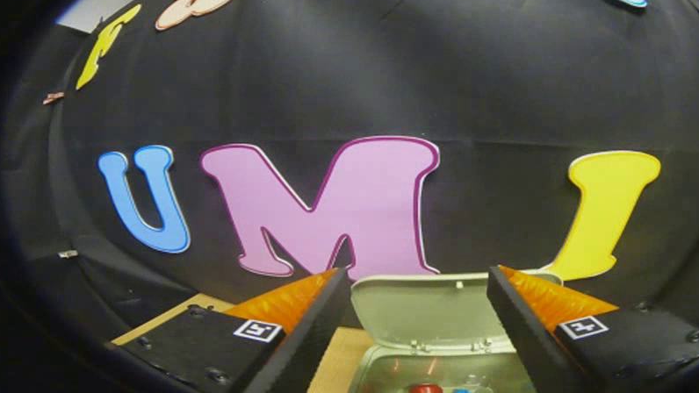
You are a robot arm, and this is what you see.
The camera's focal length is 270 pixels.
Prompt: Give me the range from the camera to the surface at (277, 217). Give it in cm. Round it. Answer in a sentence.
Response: In camera coordinates, the surface at (277, 217) has a depth of 38 centimetres.

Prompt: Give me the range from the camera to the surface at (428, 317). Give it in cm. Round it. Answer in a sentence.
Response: In camera coordinates, the surface at (428, 317) has a depth of 27 centimetres.

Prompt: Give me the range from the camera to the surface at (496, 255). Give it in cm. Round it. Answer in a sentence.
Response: In camera coordinates, the surface at (496, 255) has a depth of 33 centimetres.

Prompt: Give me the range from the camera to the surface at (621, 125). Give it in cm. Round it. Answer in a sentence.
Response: In camera coordinates, the surface at (621, 125) has a depth of 20 centimetres.

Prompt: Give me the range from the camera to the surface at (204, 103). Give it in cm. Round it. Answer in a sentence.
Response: In camera coordinates, the surface at (204, 103) has a depth of 33 centimetres.

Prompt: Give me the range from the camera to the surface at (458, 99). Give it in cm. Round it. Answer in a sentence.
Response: In camera coordinates, the surface at (458, 99) has a depth of 26 centimetres.

